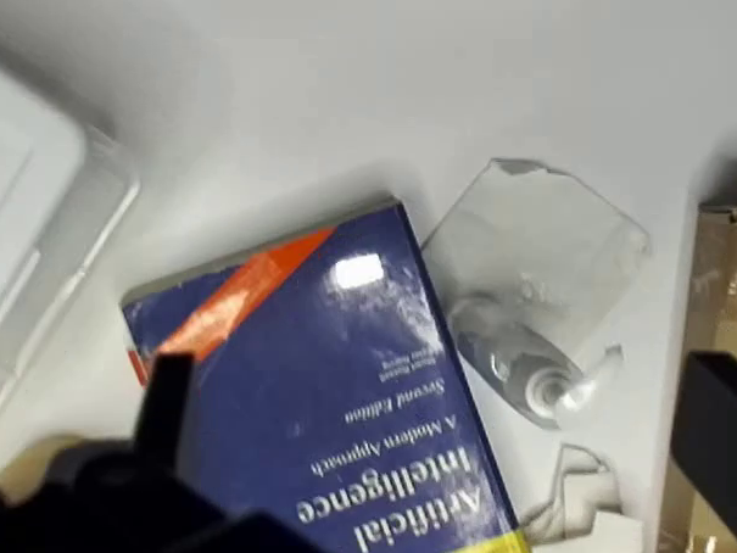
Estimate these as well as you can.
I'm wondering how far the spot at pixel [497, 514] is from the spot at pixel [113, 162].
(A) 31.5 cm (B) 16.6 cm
A

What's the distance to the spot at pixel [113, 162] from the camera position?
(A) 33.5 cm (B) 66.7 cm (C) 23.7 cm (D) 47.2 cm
D

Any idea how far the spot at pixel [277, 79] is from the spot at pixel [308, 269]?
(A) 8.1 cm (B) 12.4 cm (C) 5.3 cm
B

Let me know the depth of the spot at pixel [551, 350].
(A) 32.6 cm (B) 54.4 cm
B

